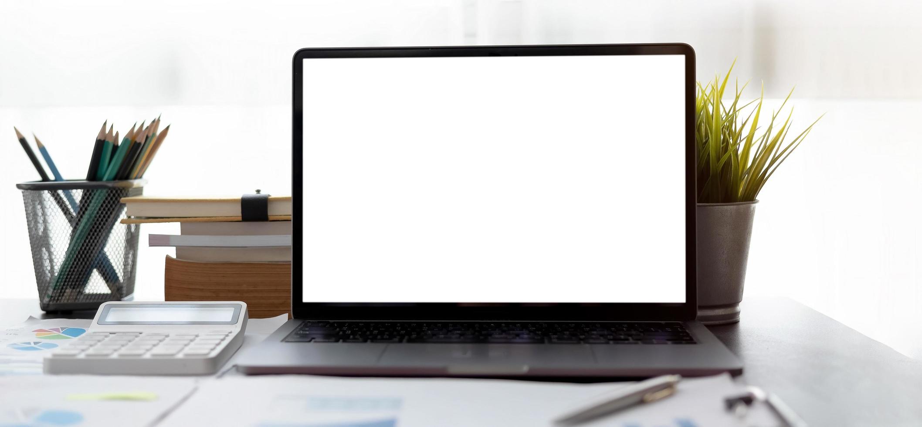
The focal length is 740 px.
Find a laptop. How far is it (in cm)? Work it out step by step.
Position in the image: (493, 214)
Edges: (293, 218), (692, 210)
Apparent span = sqrt((692 - 293)^2 + (218 - 210)^2) = 399 px
True span ≈ 28.6 cm
Depth = focal length * true span / apparent span = 740 * 28.6 / 399 = 53.0 cm
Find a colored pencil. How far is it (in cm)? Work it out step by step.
Position in the image: (93, 205)
Edges: (49, 297), (157, 116)
Apparent span = sqrt((157 - 49)^2 + (297 - 116)^2) = 211 px
True span ≈ 17.9 cm
Depth = focal length * true span / apparent span = 740 * 17.9 / 211 = 62.8 cm
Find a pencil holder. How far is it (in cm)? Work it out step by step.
Position in the image: (81, 242)
Edges: (73, 181), (90, 309)
Apparent span = sqrt((90 - 73)^2 + (309 - 181)^2) = 129 px
True span ≈ 10.9 cm
Depth = focal length * true span / apparent span = 740 * 10.9 / 129 = 62.5 cm
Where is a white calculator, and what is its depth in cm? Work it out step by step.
Position in the image: (155, 339)
Edges: (44, 358), (245, 327)
Apparent span = sqrt((245 - 44)^2 + (358 - 327)^2) = 203 px
True span ≈ 13.2 cm
Depth = focal length * true span / apparent span = 740 * 13.2 / 203 = 48.1 cm
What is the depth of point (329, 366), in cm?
44.0
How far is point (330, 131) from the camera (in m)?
0.54
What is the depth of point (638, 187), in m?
0.53
